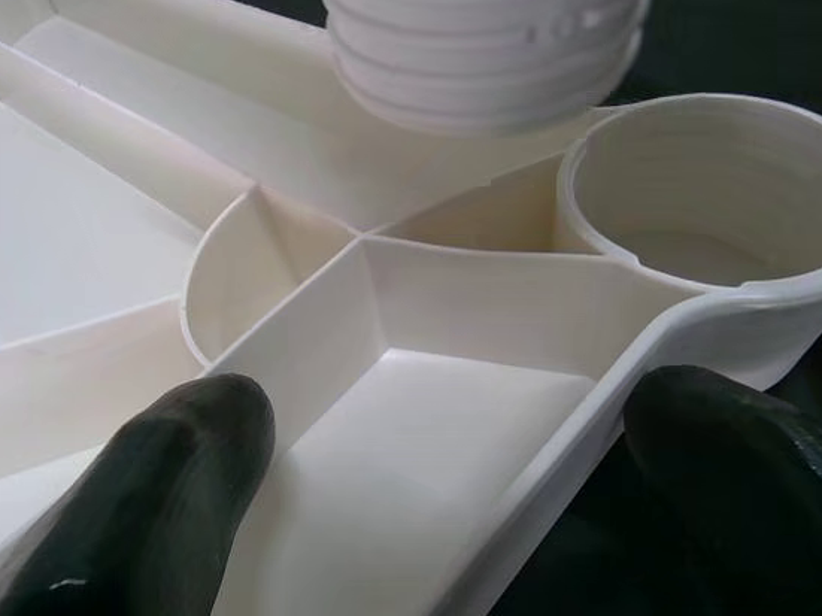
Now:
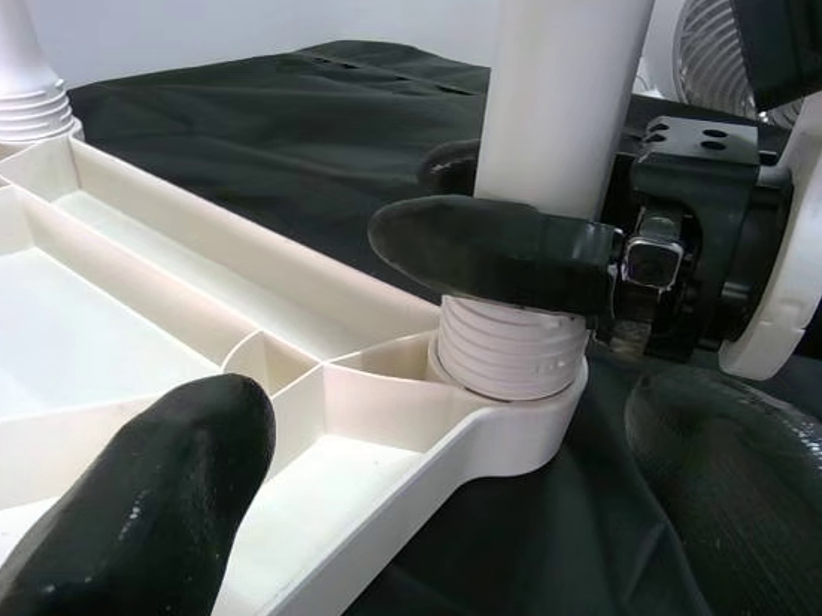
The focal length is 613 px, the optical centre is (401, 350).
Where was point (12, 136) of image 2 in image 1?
out of view
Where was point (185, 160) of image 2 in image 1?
out of view
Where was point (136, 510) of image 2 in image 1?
on the gripper
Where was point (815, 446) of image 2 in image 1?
on the gripper
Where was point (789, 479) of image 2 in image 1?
on the gripper
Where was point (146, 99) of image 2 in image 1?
out of view
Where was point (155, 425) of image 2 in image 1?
on the gripper
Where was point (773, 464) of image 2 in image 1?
on the gripper
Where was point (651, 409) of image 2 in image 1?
on the gripper
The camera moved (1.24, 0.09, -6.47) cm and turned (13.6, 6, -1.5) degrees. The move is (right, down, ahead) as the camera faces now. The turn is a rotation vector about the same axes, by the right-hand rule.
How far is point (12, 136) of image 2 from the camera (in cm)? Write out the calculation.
Same point in image 1: out of view, so can't triangulate
Depth: about 32.9 cm
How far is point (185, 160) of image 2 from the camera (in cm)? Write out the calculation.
Same point in image 1: out of view, so can't triangulate
Depth: about 42.6 cm
